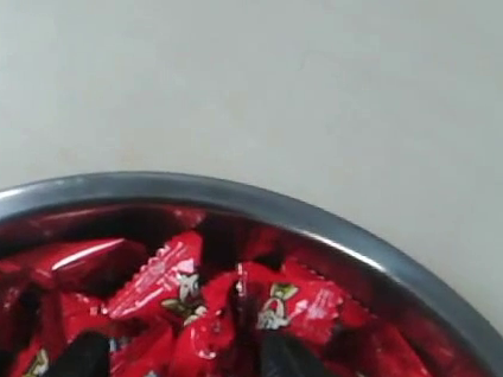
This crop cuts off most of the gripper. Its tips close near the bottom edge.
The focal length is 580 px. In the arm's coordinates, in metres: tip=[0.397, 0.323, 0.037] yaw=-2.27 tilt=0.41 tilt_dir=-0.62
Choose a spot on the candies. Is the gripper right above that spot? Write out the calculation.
Candies: pixel (173, 301)
Where the gripper would land: (188, 350)
Offset right in the picture: about -0.005 m
Offset up in the picture: about 0.012 m
Picture right, in the arm's axes = (cos(yaw), sin(yaw)) = (cos(-2.27), sin(-2.27)) = (-0.644, -0.765)
Picture up, in the arm's axes = (-sin(yaw), cos(yaw)) = (0.765, -0.644)
Move = offset right * picture right + offset up * picture up = -0.005 * (-0.644, -0.765) + 0.012 * (0.765, -0.644) = (0.012, -0.004) m
Target = tip + move = (0.397, 0.323) + (0.012, -0.004) = (0.409, 0.319) m
Distance to move = sqrt(0.012^2 + (-0.004)^2) = 0.013 m
Lined up (within 0.02 m)? 0.013 < 0.02, so yes
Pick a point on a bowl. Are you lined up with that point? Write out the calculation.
Bowl: pixel (169, 184)
Where the gripper would land: (188, 350)
Offset right in the picture: about -0.006 m
Offset up in the picture: about 0.041 m
Picture right, in the arm's axes = (cos(yaw), sin(yaw)) = (cos(-2.27), sin(-2.27)) = (-0.644, -0.765)
Picture up, in the arm's axes = (-sin(yaw), cos(yaw)) = (0.765, -0.644)
Move = offset right * picture right + offset up * picture up = -0.006 * (-0.644, -0.765) + 0.041 * (0.765, -0.644) = (0.035, -0.022) m
Target = tip + move = (0.397, 0.323) + (0.035, -0.022) = (0.432, 0.301) m
Distance to move = sqrt(0.035^2 + (-0.022)^2) = 0.041 m
Lined up (within 0.02 m)? 0.041 >= 0.02, so no
